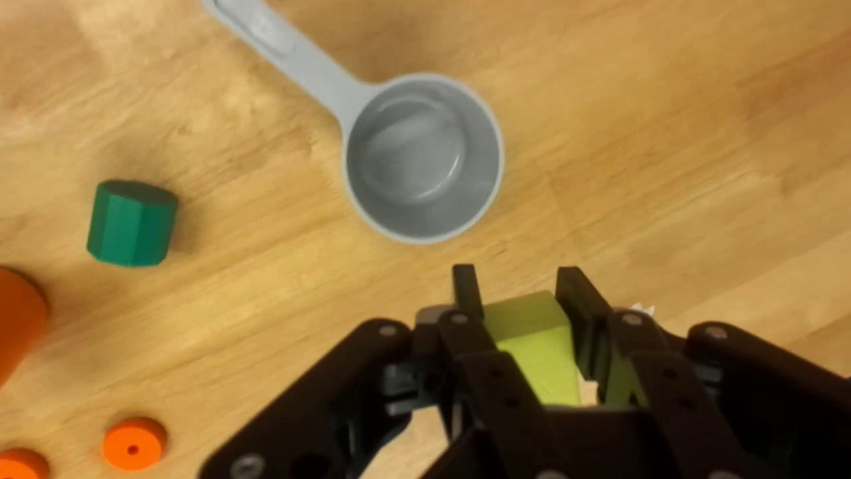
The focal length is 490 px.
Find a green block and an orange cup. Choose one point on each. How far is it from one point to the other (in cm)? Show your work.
Green block: at (134, 211), depth ≈ 25.6 cm
Orange cup: at (22, 301), depth ≈ 27.4 cm
Gap across the image ≈ 8.9 cm
Depth gap = 27.4 - 25.6 = 1.8 cm
Distance = sqrt(gap across the image^2 + depth gap^2) = sqrt(8.9^2 + 1.8^2) = 9.1 cm
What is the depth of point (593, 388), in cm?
38.9
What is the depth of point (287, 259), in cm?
31.6
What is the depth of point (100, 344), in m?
0.311
